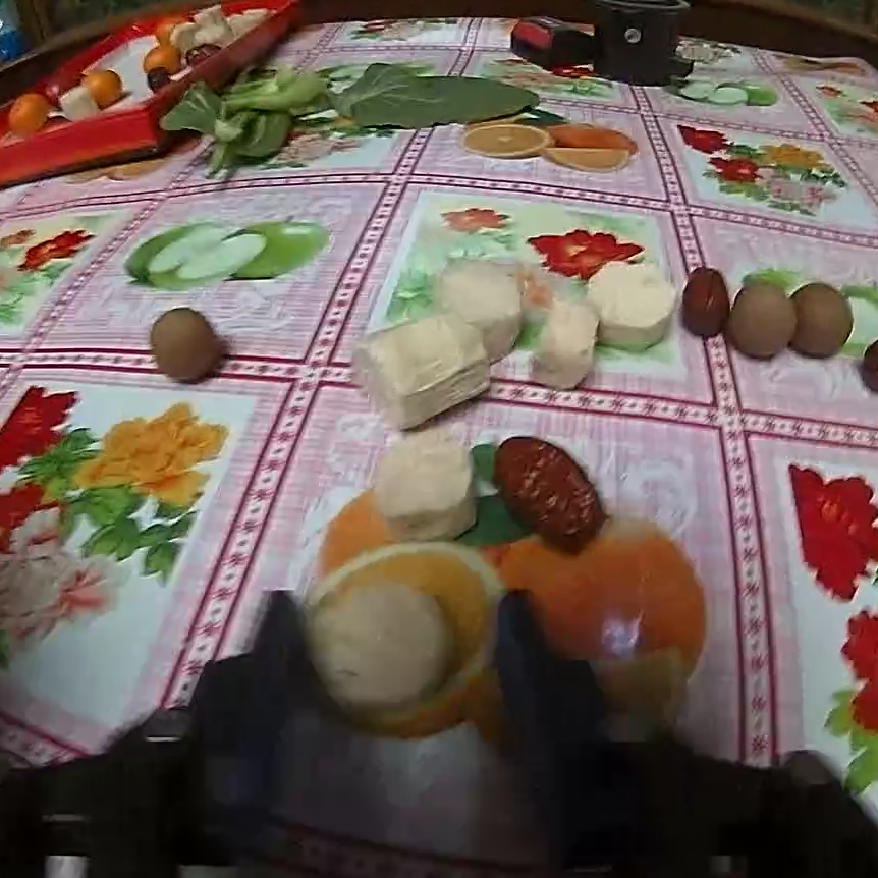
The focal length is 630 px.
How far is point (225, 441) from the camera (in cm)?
16.8
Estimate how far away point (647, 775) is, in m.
0.067
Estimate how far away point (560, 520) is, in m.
0.130
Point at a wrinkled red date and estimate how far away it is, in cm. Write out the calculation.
Location: (550, 494)
Endpoints: (500, 445), (592, 537)
Size in pixels = √((592 − 500)² + (537 − 445)²) = 130 px
Actual size ≈ 2.9 cm
Distance from the camera = focal length × actual size / size in pixels = 630 × 2.9 / 130 = 14.1 cm
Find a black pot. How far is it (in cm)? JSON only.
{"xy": [635, 25], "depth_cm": 31.1}
